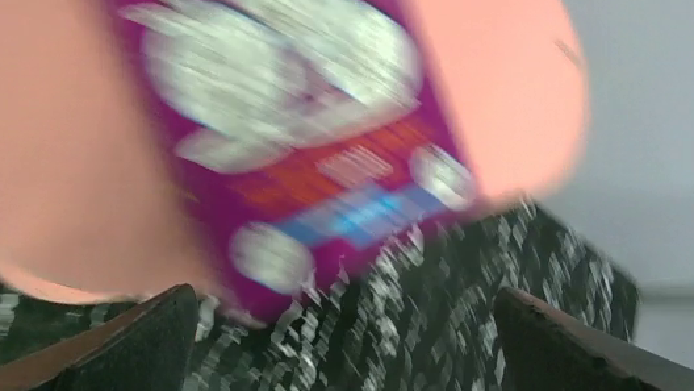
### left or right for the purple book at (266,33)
left

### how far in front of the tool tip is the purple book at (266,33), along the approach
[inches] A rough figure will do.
4

